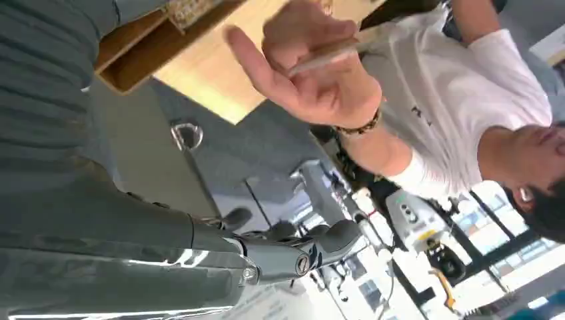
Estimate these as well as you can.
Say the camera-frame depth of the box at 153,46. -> 33.0 cm
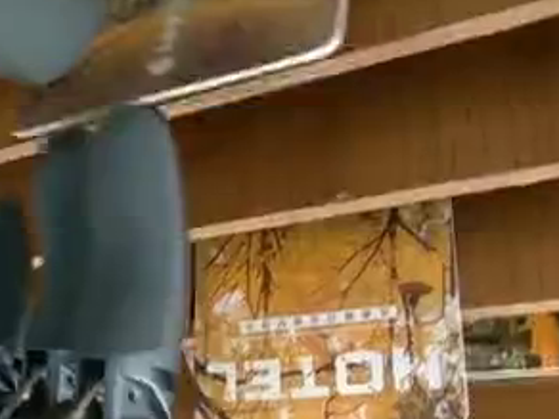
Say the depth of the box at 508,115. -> 16.1 cm
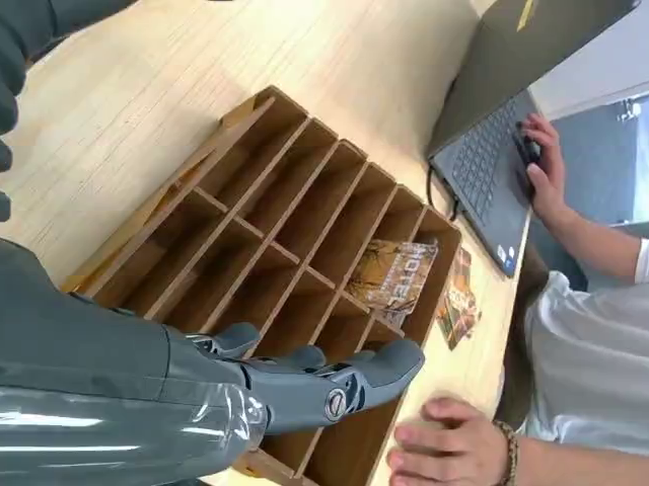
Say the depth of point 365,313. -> 26.8 cm
